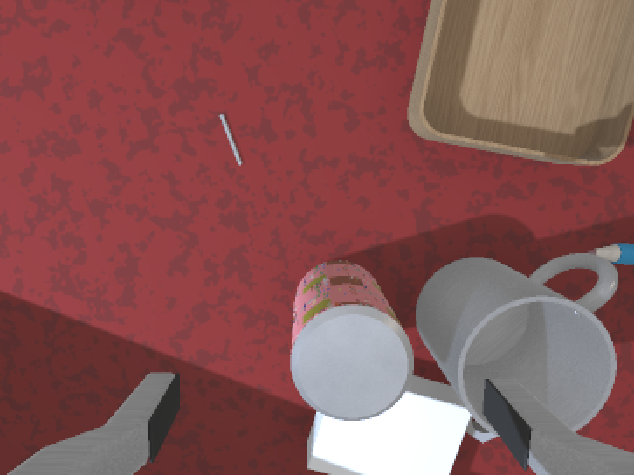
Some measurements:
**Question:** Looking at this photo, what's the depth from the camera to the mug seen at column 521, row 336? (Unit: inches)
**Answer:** about 15.2 in

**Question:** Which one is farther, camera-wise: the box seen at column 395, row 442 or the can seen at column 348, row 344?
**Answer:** the box

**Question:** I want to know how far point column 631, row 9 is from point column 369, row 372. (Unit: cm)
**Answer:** about 30.4 cm

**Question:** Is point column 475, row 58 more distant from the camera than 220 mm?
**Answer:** yes

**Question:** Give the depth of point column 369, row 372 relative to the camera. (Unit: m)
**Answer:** about 0.263 m

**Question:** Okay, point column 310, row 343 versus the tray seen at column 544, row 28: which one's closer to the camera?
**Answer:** point column 310, row 343

